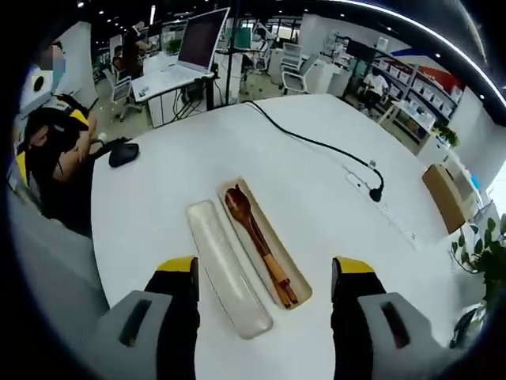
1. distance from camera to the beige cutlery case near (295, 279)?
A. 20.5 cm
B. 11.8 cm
A
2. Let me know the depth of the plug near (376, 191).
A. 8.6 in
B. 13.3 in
B
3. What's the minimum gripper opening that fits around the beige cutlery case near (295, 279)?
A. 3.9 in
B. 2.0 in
B
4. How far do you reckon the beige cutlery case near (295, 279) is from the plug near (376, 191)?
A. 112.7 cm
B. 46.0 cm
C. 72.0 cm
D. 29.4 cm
D
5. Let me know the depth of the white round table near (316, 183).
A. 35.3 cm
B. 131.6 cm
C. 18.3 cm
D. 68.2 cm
A
